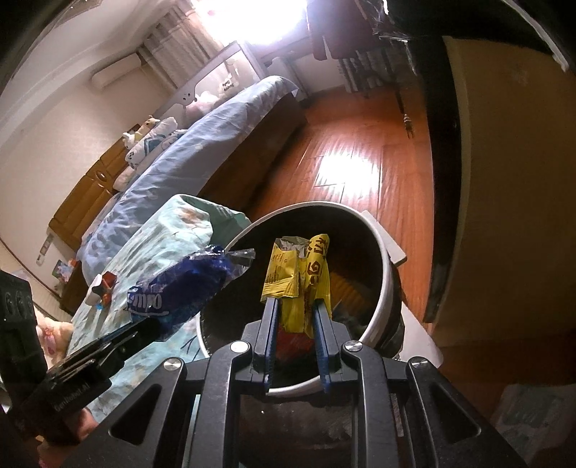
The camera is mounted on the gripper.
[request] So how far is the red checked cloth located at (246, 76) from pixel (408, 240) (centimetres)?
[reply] no red checked cloth visible
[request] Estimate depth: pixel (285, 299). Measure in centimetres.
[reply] 11.3
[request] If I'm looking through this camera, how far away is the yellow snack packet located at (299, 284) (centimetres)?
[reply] 11.4
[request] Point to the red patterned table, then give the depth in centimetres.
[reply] not in this picture
